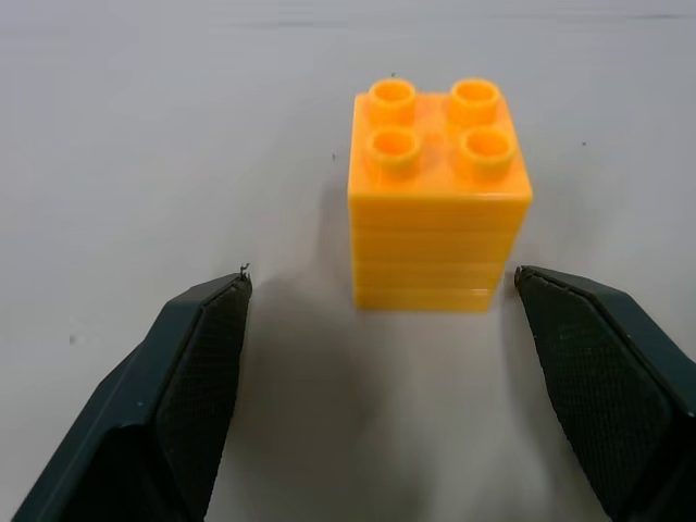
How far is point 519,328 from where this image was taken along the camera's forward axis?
0.10 m

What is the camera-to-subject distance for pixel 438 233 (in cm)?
8.1

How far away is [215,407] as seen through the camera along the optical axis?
7.3 cm

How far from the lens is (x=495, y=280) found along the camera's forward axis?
0.09 m

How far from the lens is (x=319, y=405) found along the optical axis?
8.8 cm

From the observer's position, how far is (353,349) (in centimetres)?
9.5

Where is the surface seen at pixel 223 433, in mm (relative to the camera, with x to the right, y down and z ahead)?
(-22, 30, 74)

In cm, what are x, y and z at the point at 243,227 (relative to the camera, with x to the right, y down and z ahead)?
(-2.8, -0.9, 11.5)

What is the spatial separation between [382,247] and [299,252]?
33mm

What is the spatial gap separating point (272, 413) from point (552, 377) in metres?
0.06

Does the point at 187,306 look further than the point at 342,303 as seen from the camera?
No

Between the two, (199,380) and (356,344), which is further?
(356,344)

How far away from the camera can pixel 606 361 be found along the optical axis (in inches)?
2.57

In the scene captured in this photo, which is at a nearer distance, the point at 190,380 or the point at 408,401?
the point at 190,380

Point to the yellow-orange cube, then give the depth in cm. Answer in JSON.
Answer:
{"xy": [440, 196], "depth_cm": 7.4}

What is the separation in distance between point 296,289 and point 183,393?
46 millimetres

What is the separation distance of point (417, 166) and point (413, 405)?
48 mm

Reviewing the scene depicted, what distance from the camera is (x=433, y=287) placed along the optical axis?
3.57 inches
